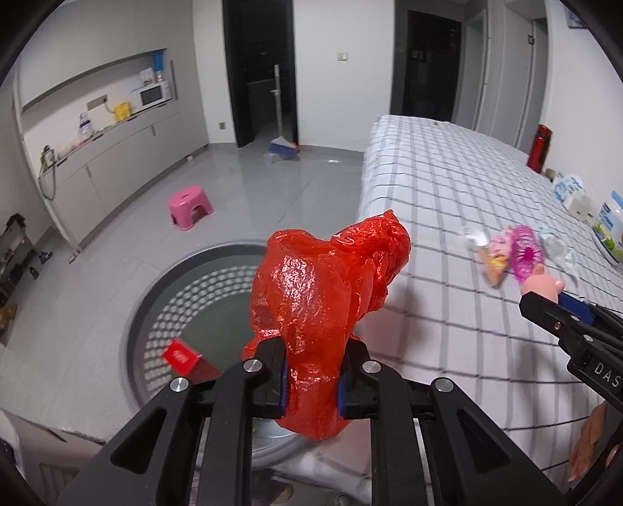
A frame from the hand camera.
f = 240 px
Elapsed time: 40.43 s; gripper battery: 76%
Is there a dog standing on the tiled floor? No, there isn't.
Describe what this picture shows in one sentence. A black gripper holds a crumpled red plastic bag near a large round grey container, beside a surface covered with a white checked cloth in a room with pale cabinets and a pink stool.
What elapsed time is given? 40.43 s
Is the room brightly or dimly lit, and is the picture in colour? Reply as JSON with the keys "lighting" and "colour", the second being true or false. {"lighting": "bright", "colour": true}
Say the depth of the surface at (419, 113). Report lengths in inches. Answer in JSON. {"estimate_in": 108.1}
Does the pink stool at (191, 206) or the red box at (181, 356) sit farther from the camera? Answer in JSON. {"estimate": "pink stool"}
